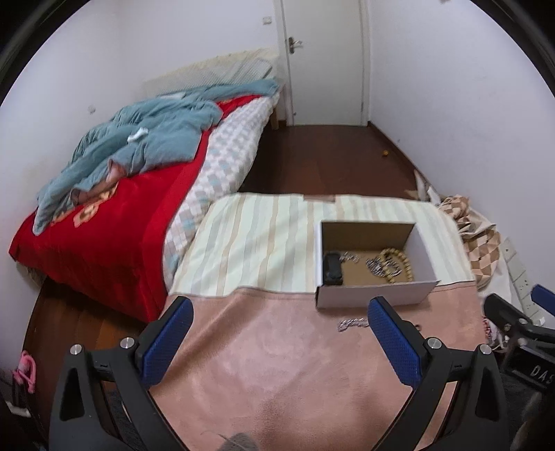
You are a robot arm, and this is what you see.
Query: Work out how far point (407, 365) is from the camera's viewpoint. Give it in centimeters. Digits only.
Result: 6.1
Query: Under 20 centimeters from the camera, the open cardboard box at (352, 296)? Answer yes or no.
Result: No
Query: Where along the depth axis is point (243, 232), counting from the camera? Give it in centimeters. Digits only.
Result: 42.5
